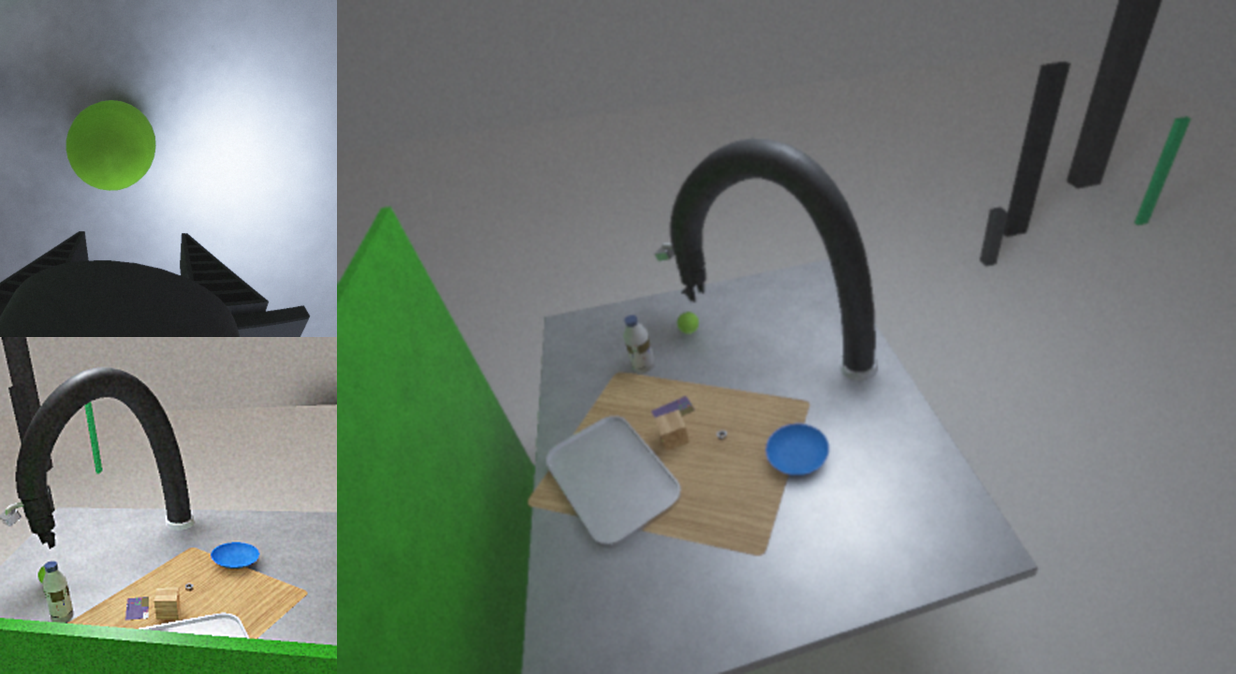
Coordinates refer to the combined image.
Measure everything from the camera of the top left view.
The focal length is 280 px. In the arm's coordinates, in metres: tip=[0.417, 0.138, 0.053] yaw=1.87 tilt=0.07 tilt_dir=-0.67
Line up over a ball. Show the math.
Ball: pixel (111, 145)
Where the gripper would land: (151, 171)
Error right in the picture ≈ -0.018 m
Error up in the picture ≈ 0.034 m
Picture right, in the arm's axes = (cos(yaw), sin(yaw)) = (cos(1.87), sin(1.87)) = (-0.295, 0.956)
Picture up, in the arm's axes = (-sin(yaw), cos(yaw)) = (-0.956, -0.295)
Move = error right · picture right + error up · picture up = -0.018 · (-0.295, 0.956) + 0.034 · (-0.956, -0.295) = (-0.027, -0.027) m
Goal = tip + move = (0.417, 0.138) + (-0.027, -0.027) = (0.390, 0.111) m
Distance to move = √((-0.027)² + (-0.027)²) = 0.038 m
Lined up before the move (within 0.02 m)? 0.038 ≥ 0.02, so no
